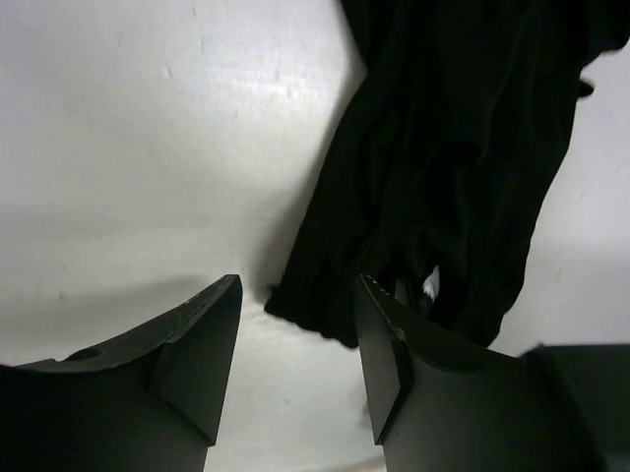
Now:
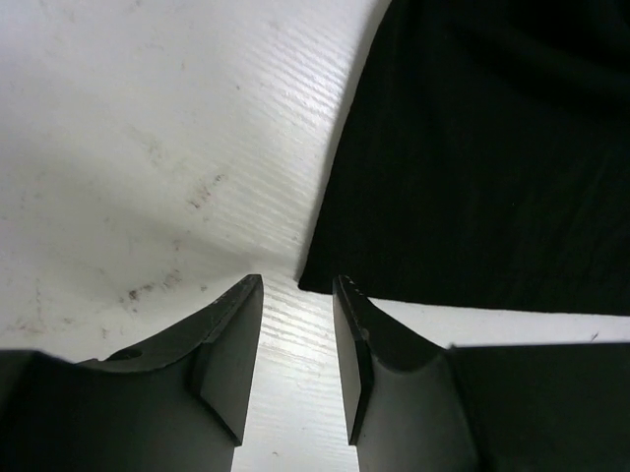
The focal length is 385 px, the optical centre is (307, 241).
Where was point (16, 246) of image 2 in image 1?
out of view
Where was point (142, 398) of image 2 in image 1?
on the gripper
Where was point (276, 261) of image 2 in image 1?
[47, 222]
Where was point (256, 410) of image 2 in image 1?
hidden
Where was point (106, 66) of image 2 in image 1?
out of view
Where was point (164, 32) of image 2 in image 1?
out of view
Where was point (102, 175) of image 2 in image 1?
out of view
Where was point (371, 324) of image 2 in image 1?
on the gripper
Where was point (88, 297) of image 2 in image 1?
out of view
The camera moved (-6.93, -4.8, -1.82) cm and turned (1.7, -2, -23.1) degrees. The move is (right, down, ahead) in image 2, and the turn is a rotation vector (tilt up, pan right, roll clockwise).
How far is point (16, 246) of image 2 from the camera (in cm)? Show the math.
In image 1: out of view, so can't triangulate
Depth by eye ≈ 13.3 cm
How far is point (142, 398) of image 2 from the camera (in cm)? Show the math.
In image 1: it moves with the camera, so can't triangulate
Depth by eye ≈ 5.0 cm
